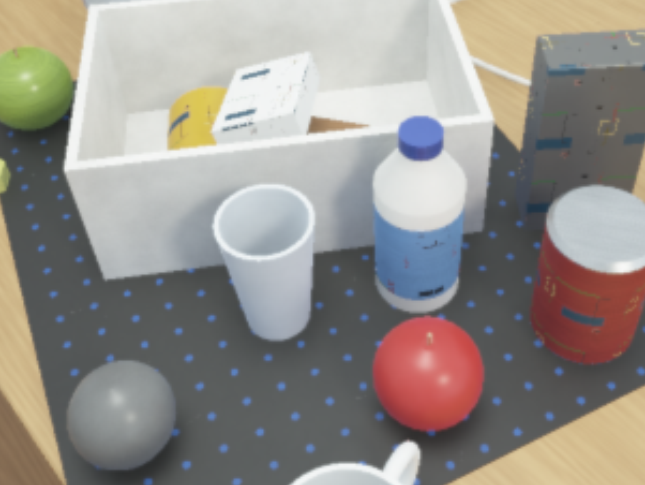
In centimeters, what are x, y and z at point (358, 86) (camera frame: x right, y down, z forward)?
(3.5, -14.8, 81.2)

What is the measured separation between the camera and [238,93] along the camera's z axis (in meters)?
0.675

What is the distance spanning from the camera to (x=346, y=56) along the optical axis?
2.570 feet

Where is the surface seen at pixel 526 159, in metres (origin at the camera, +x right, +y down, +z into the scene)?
(0.158, -0.064, 0.660)

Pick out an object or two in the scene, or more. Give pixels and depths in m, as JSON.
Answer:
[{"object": "ball", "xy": [121, 415], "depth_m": 0.538}, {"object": "box", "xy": [586, 114], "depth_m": 0.596}]

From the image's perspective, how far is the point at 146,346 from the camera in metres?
0.643

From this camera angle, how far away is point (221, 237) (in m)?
0.581

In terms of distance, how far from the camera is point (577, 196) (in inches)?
22.18

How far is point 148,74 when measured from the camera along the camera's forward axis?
775 mm

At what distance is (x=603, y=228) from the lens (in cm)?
54.4

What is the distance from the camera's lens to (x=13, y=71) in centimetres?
75.3
